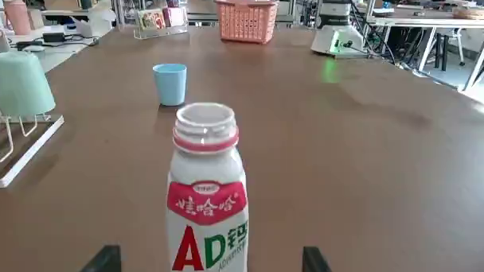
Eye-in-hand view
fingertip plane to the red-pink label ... 0.036 metres.
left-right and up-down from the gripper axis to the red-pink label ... 0.007 metres left, 0.014 metres up.
